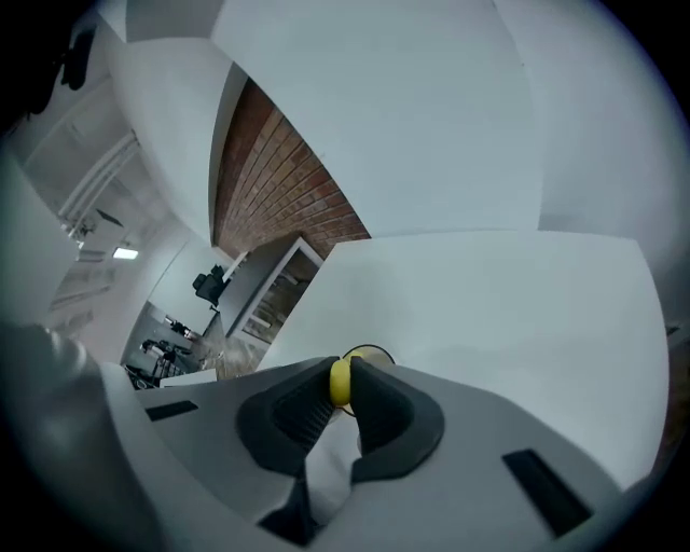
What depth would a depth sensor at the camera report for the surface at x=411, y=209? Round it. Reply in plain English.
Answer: 33 centimeters, roughly.
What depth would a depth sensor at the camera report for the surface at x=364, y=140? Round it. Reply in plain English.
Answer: 25 centimeters, roughly.
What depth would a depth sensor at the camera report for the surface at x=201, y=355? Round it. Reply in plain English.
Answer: 313 centimeters, roughly.
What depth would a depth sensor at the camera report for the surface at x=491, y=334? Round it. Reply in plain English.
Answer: 17 centimeters, roughly.
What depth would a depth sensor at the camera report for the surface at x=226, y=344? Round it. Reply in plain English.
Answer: 249 centimeters, roughly.
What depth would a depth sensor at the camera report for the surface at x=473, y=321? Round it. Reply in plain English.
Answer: 20 centimeters, roughly.
